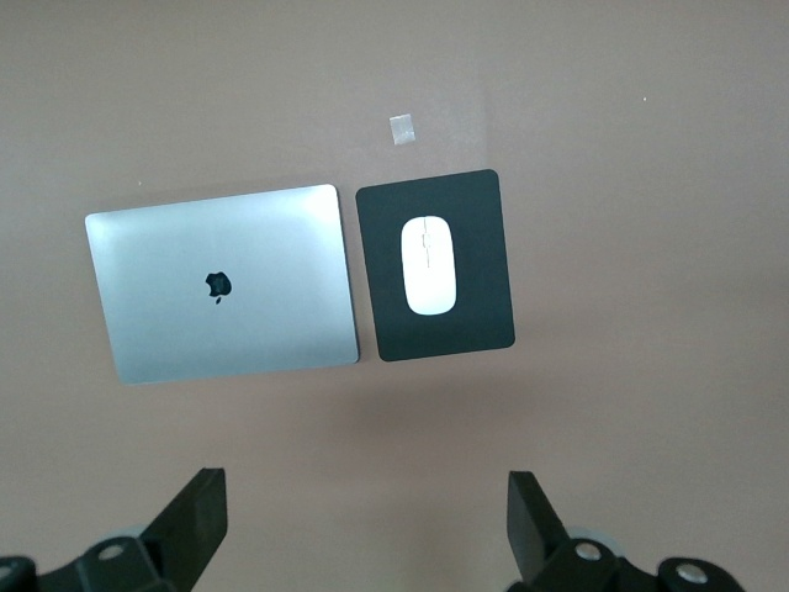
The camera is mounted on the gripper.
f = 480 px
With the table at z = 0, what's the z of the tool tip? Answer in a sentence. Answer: The drop is 41 centimeters.
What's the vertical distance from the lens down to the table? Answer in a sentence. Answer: The camera is at 56 centimeters.
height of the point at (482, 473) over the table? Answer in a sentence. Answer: It's 0 centimeters up.
